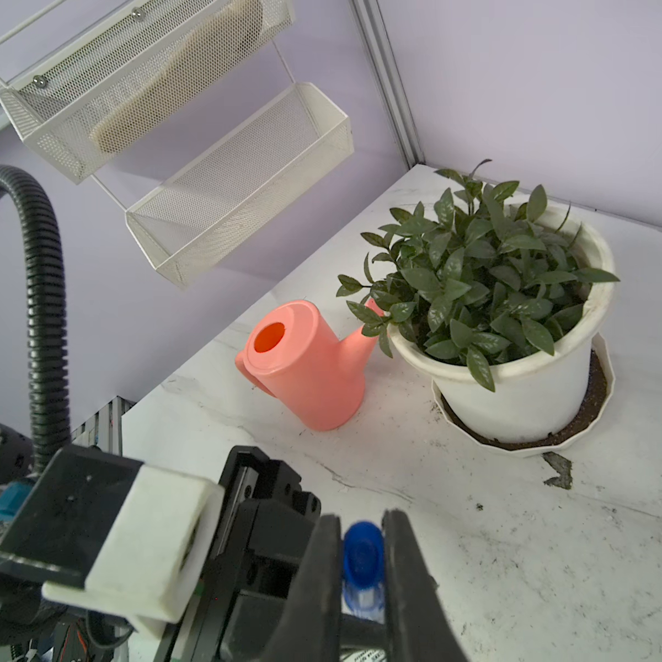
Tapping the blue cap near 363,541 on its right side as the camera sees it: will that move the blue cap near 363,541 away from the potted plant? Answer: yes
Pulled directly away from the camera, would the potted plant lead the way ahead of the blue cap near 363,541? Answer: yes
If a crop mistakenly cut the potted plant out of the photo, which half was kept, left or right? Answer: left
If I tell someone to run a cable straight from the camera to one object, which needs less cable, the blue cap near 363,541 or the potted plant? Answer: the blue cap
